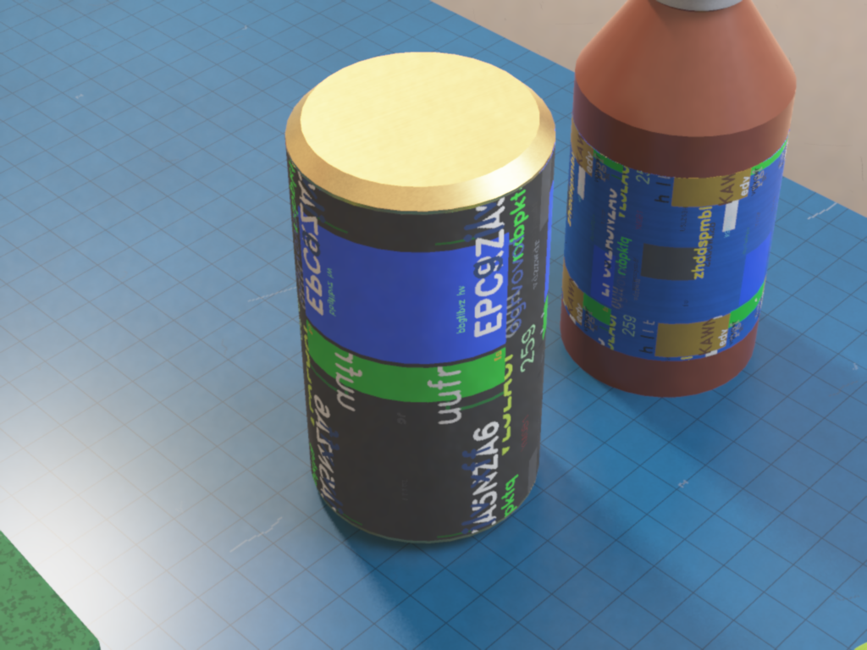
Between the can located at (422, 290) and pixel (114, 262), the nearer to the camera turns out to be the can located at (422, 290).
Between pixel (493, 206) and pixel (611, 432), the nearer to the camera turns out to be pixel (493, 206).
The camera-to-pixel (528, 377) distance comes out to 17.2 inches.
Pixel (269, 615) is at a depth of 17.5 inches.
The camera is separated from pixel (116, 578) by 17.9 inches.
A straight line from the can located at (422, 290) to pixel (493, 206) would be 1.1 inches long.
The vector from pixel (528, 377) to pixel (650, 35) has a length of 3.8 inches.
